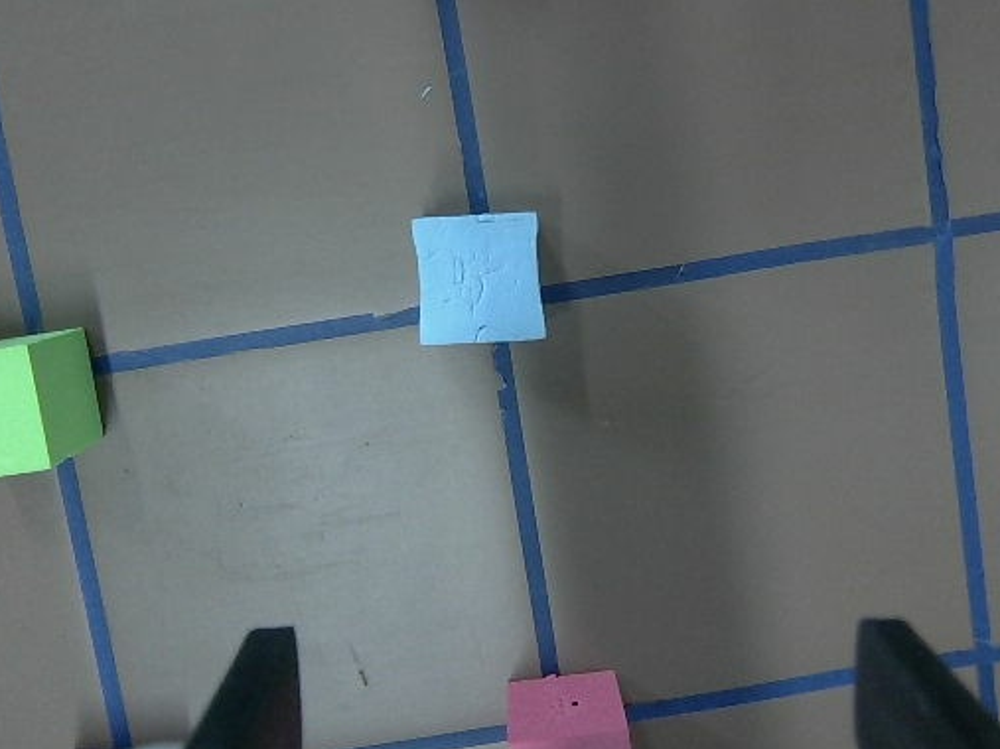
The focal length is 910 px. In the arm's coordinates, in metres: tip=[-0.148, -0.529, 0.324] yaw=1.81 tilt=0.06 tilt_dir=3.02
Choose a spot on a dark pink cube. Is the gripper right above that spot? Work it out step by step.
Dark pink cube: at (571, 728)
Where the gripper would land: (516, 387)
Gap right in the image ~ 0.022 m
Gap up in the image ~ -0.167 m
Image right, in the arm's axes = (cos(yaw), sin(yaw)) = (cos(1.81), sin(1.81)) = (-0.237, 0.972)
Image up, in the arm's axes = (-sin(yaw), cos(yaw)) = (-0.972, -0.237)
Move = gap right * image right + gap up * image up = 0.022 * (-0.237, 0.972) + (-0.167) * (-0.972, -0.237) = (0.157, 0.061) m
New position = tip + move = (-0.148, -0.529) + (0.157, 0.061) = (0.009, -0.468) m
Distance to move = sqrt(0.157**2 + 0.061**2) = 0.168 m
Lined up (within 0.02 m)? 0.168 >= 0.02, so no
